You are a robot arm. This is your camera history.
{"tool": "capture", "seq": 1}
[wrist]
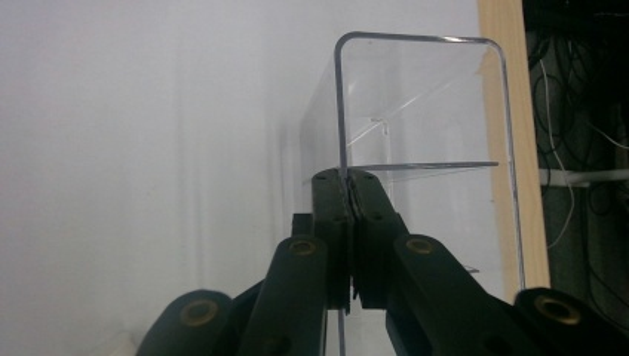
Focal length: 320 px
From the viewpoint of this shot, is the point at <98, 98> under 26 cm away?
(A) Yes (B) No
A
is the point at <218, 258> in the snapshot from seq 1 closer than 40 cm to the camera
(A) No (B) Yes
B
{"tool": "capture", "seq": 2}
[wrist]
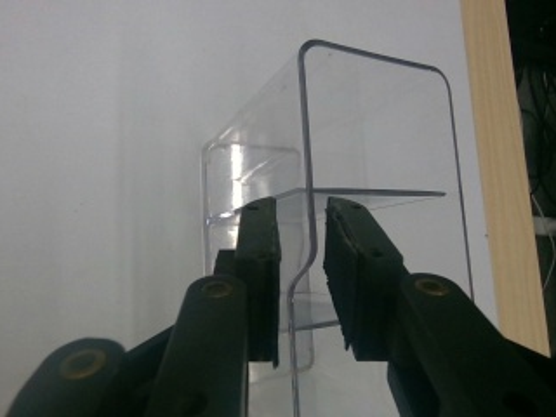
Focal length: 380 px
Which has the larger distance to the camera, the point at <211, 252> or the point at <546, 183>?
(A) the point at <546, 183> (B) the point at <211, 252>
A
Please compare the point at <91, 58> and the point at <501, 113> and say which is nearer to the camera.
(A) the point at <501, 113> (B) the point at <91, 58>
B
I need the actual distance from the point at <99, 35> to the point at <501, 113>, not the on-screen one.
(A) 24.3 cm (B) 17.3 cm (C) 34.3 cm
C
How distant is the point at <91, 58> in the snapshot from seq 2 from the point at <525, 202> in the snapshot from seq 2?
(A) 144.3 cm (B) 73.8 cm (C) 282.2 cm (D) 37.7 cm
D
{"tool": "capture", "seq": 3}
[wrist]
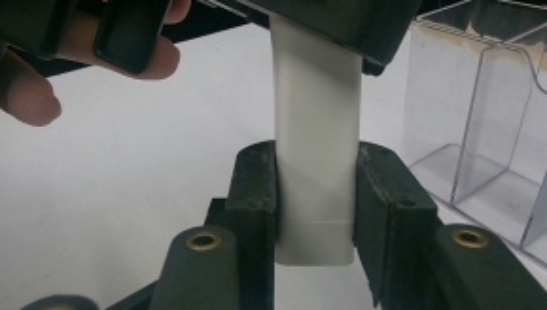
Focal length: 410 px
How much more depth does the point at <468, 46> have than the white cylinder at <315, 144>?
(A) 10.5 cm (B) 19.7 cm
A
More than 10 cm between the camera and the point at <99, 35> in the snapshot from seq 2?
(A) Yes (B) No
A
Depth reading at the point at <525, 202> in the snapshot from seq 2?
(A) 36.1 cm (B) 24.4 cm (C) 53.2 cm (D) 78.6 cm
A
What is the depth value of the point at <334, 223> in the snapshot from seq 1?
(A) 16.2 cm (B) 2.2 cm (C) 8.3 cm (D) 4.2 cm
C
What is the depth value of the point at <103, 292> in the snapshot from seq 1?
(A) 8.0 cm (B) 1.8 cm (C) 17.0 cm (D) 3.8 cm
C
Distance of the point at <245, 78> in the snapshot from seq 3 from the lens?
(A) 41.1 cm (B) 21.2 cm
A
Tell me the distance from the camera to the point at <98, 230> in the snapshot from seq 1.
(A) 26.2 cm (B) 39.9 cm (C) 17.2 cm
C
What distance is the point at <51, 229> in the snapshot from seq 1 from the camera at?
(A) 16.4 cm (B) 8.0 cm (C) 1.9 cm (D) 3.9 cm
A
